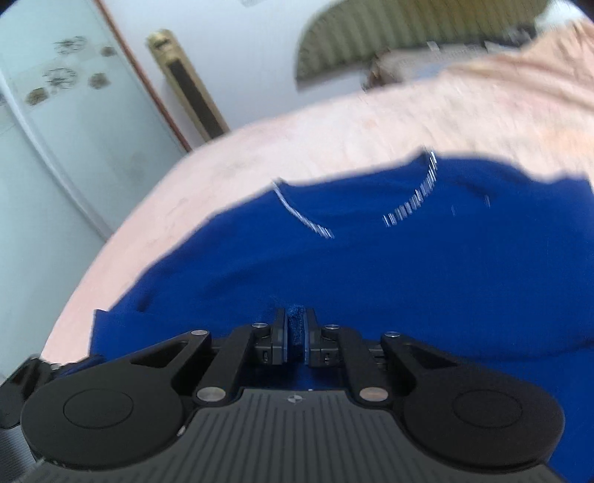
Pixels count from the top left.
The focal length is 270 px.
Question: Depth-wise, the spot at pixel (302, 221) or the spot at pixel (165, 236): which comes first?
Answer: The spot at pixel (302, 221).

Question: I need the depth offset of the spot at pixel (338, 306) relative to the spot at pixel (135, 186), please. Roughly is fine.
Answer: -90cm.

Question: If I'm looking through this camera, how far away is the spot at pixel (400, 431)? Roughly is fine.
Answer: 4cm.

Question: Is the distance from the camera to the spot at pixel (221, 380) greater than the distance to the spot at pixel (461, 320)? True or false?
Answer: False.

